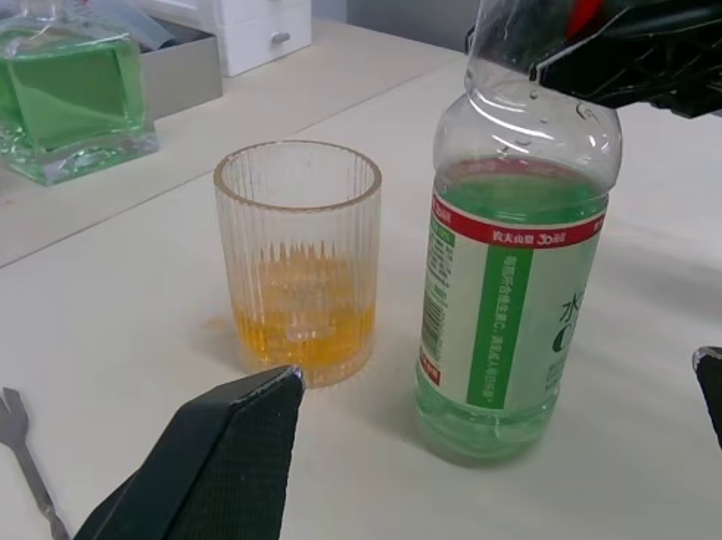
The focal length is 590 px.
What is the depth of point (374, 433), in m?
0.268
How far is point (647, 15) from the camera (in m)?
0.158
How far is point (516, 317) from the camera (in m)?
0.210
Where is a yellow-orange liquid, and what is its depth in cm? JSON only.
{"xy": [307, 322], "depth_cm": 26.1}
